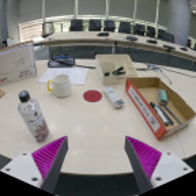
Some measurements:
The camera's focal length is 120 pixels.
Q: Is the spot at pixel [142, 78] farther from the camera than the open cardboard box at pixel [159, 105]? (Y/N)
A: Y
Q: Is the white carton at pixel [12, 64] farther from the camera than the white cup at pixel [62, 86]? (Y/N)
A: Y
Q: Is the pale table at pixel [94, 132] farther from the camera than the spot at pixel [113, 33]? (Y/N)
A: N
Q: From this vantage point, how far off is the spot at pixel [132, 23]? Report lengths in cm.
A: 433.1 cm
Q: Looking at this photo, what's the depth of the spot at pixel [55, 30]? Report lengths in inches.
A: 166.7 in
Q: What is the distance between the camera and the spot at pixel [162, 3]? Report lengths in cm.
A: 348.3 cm
